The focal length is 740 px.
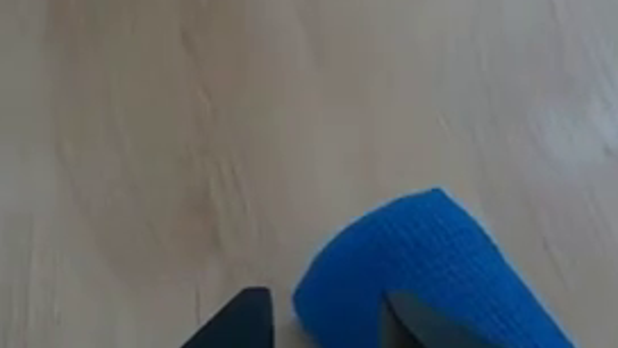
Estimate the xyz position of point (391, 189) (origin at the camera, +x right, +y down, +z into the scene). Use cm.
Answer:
(2.5, 0.5, 23.1)

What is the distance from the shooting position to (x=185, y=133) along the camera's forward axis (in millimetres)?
223

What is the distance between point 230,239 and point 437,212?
61 mm

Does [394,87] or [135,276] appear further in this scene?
[394,87]

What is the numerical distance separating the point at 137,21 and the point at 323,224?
9.4 cm

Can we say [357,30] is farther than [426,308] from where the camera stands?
Yes

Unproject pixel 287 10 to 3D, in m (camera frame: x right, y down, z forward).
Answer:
(-0.008, -0.059, 0.266)

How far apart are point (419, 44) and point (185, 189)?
11.1 centimetres

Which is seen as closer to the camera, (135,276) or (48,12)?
(135,276)

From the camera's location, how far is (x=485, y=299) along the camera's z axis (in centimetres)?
16.9

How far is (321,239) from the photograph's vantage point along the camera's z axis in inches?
8.42

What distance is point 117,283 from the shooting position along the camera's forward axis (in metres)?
0.190

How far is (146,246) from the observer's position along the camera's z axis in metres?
0.198

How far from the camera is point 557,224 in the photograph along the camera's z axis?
241mm

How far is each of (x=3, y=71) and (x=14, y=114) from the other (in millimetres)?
17

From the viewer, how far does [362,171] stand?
232 millimetres

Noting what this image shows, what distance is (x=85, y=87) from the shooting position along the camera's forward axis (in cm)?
22.3

